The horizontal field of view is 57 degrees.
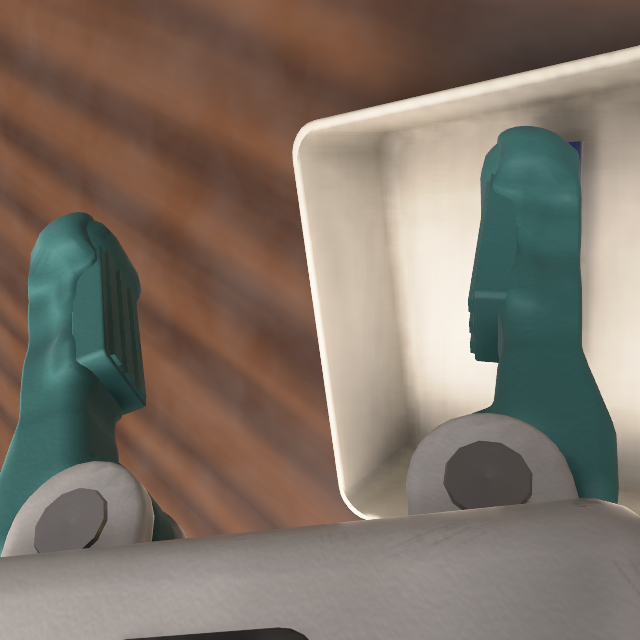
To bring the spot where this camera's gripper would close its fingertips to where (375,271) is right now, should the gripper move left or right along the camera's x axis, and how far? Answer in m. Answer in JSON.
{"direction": "right", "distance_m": 0.025}

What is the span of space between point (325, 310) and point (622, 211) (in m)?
0.094

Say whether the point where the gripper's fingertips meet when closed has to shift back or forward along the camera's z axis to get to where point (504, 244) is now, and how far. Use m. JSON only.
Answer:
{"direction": "back", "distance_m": 0.030}

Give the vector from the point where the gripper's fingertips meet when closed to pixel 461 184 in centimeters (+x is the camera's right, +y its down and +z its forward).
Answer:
(5.3, -2.5, 8.1)

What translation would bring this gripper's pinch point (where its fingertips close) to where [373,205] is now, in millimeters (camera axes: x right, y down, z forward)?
(24, -19, 91)

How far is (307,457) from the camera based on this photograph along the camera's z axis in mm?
287

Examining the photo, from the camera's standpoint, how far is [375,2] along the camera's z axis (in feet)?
0.684

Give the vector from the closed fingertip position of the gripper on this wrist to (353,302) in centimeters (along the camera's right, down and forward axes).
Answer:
(1.6, 1.5, 8.2)

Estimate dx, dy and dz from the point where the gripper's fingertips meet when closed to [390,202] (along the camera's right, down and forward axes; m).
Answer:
(0.031, -0.022, 0.097)

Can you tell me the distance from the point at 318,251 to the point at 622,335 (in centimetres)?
9.8

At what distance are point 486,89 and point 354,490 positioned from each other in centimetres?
13.4

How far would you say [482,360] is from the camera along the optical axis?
9.6cm

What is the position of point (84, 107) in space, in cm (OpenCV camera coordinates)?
(-12.8, -11.5, 32.1)

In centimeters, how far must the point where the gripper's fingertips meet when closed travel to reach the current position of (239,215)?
15.8

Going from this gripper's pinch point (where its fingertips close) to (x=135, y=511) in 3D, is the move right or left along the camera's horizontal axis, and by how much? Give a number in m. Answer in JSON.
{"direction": "left", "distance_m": 0.018}

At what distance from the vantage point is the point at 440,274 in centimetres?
21.6

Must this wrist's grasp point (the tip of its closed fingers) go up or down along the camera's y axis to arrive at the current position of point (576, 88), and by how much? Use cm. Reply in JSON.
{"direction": "up", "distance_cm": 4.0}

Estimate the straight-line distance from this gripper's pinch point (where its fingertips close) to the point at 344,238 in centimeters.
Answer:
7.8

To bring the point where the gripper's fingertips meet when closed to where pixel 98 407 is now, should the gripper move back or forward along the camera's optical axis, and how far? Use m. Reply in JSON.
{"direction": "back", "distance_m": 0.026}

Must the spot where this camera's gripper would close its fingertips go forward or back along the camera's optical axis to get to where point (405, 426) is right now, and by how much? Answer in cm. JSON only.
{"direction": "forward", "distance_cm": 11.3}
